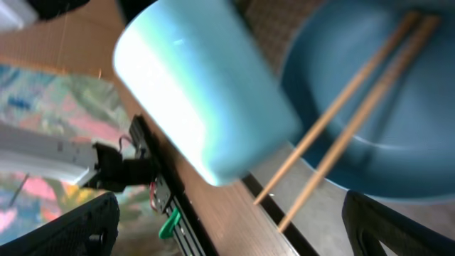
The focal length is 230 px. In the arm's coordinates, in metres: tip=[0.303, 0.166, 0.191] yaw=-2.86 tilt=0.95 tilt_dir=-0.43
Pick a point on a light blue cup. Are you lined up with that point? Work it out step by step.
Light blue cup: pixel (193, 71)
Spot straight below the gripper: (358, 182)
Gap right in the picture ~ -0.009 m
Gap up in the picture ~ 0.060 m
Picture right, in the arm's axes = (cos(yaw), sin(yaw)) = (cos(-2.86), sin(-2.86)) = (-0.961, -0.278)
Picture up, in the arm's axes = (-sin(yaw), cos(yaw)) = (0.278, -0.961)
Move = gap right * picture right + gap up * picture up = -0.009 * (-0.961, -0.278) + 0.060 * (0.278, -0.961) = (0.025, -0.055) m
Goal = tip + move = (0.303, 0.166) + (0.025, -0.055) = (0.328, 0.111) m
Length of the move = sqrt(0.025**2 + (-0.055)**2) = 0.060 m
Lined up (within 0.02 m)? 0.060 >= 0.02, so no
